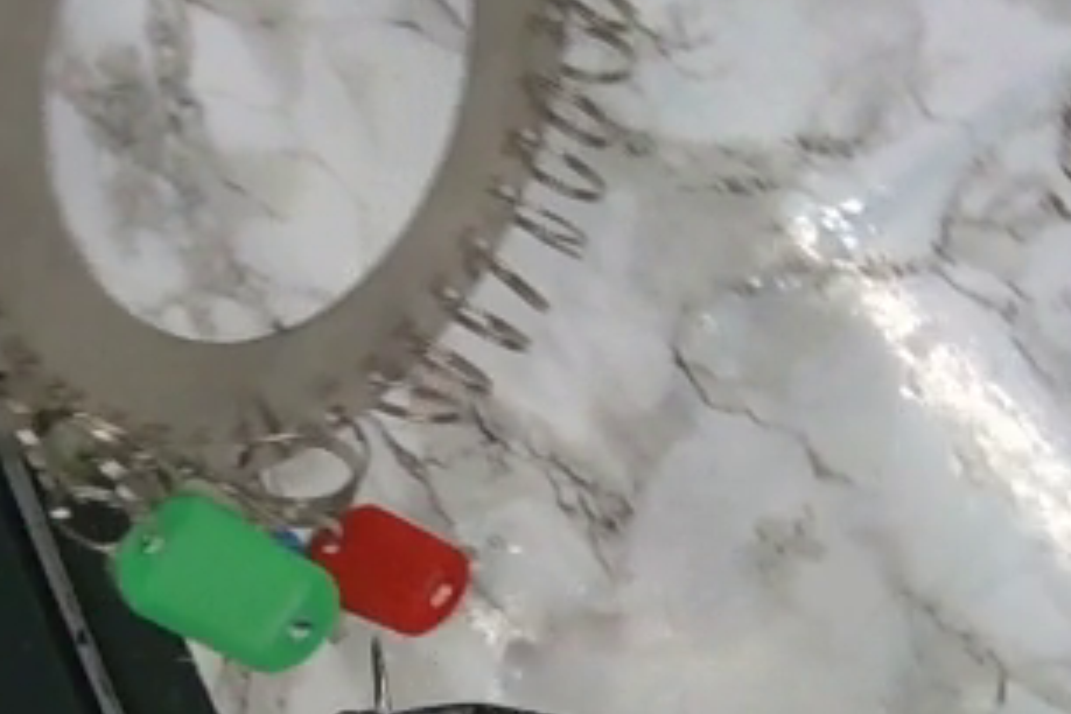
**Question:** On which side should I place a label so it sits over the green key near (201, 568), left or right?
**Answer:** Left.

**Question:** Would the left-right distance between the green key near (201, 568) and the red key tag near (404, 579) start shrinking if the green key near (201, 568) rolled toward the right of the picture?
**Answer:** Yes.

